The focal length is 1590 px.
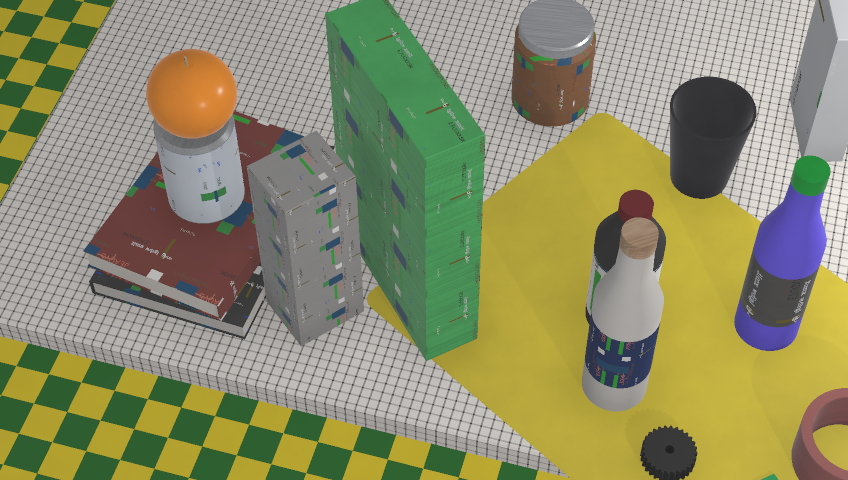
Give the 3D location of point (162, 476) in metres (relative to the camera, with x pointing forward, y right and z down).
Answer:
(2.327, -0.383, 0.347)

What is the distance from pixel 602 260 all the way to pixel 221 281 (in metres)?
0.355

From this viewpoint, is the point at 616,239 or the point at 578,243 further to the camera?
the point at 578,243

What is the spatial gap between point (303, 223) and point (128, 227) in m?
0.245

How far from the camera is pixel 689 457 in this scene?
140.1cm

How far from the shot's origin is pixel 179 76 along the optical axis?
4.561 feet

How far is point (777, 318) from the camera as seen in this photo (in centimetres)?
144.4

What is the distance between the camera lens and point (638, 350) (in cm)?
137.1

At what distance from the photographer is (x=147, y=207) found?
5.039 ft

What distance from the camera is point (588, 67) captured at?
160.3cm

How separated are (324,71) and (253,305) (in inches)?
12.77

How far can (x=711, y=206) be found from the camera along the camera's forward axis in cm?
159.1

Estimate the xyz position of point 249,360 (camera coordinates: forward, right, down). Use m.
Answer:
(1.484, -0.163, 0.113)

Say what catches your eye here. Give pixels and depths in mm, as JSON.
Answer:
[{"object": "bottle", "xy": [624, 322], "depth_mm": 1337}, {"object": "box", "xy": [409, 173], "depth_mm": 1299}]

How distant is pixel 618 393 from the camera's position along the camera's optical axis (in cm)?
142.4

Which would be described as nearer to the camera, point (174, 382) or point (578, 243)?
point (578, 243)

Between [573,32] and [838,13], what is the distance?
255mm

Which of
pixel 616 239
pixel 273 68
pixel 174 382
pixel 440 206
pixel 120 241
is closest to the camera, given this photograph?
pixel 440 206
